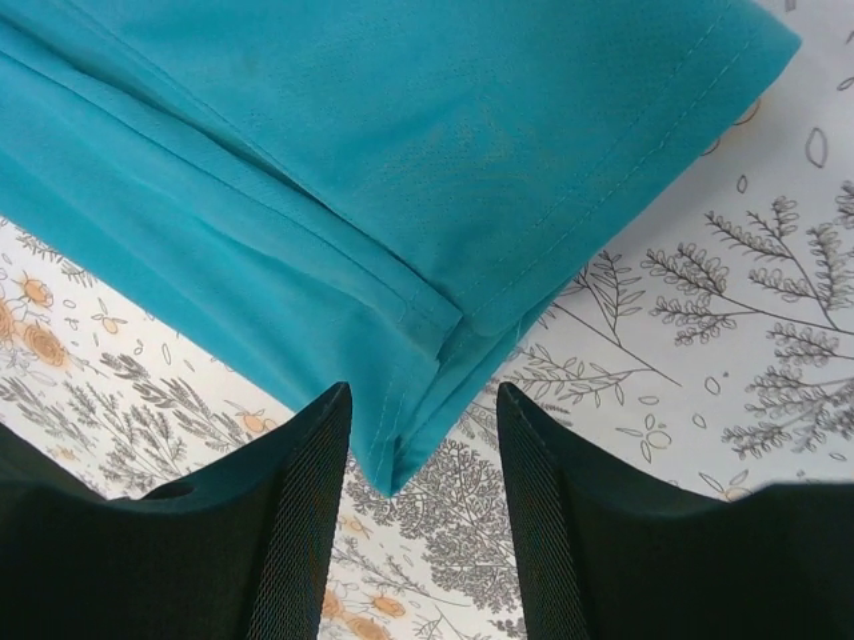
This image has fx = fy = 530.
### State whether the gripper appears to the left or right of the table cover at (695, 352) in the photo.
Left

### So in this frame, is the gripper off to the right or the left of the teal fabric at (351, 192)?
Right

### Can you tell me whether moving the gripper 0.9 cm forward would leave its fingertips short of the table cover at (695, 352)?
Yes

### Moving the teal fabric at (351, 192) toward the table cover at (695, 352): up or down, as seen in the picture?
Down

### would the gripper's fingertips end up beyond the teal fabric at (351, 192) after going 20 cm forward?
Yes

